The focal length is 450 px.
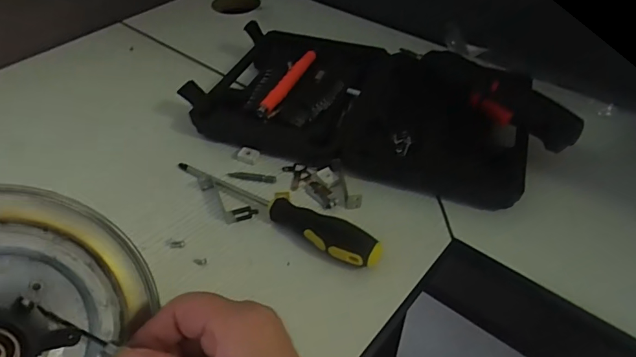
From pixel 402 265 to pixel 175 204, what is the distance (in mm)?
215

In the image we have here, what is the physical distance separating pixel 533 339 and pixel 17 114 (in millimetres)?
614

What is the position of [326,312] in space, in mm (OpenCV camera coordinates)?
(6, 103, 346)

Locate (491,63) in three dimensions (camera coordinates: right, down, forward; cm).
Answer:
(22.9, -15.3, 59.5)

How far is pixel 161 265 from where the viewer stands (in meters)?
0.371

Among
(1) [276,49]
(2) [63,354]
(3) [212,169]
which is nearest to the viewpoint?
(2) [63,354]

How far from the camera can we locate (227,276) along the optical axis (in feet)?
1.204

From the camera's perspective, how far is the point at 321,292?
0.357 metres

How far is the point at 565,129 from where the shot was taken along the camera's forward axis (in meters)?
0.405

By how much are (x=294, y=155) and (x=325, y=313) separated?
0.581 ft

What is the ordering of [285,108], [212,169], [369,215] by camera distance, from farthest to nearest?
1. [285,108]
2. [212,169]
3. [369,215]

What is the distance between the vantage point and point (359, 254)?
0.356m

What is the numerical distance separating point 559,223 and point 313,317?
43.6cm

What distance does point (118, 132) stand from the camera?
0.501 meters

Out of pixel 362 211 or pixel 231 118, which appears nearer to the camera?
pixel 362 211

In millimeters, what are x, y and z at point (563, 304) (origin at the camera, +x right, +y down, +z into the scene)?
(195, 100, 358)

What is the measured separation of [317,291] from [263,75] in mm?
283

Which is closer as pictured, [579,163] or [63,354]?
[63,354]

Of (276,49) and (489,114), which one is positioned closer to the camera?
(489,114)

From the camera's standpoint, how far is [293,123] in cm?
48.1

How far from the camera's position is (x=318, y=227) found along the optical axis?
38.1cm

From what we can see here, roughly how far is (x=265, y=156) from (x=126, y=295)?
0.249m

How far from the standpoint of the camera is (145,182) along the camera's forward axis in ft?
1.442
